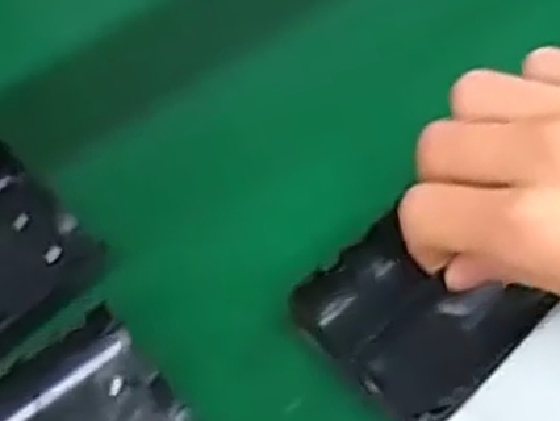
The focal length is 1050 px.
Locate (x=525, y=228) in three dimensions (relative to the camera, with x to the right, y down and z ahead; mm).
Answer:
(70, 5, 297)

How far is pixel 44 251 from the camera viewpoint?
40.8cm

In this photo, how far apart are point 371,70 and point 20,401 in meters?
0.263

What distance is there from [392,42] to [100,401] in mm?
266

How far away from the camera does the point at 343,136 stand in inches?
21.24

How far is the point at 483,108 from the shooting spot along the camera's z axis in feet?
1.079

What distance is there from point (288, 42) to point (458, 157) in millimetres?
224

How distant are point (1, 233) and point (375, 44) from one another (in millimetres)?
227

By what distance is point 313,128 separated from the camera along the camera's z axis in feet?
1.753

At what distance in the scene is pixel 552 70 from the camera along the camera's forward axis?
13.22 inches

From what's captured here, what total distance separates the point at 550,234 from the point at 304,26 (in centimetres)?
26.7

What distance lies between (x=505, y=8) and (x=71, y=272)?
11.23 inches

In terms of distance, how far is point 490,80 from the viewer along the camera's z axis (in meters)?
0.334

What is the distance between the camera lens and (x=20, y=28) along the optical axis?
2.101ft

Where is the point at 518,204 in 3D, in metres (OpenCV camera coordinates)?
(0.068, -0.002, 0.298)

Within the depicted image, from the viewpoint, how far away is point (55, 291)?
0.400 metres

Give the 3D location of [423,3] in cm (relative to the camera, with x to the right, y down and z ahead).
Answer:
(7.7, -11.0, 55.2)

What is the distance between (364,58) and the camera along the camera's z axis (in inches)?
21.40
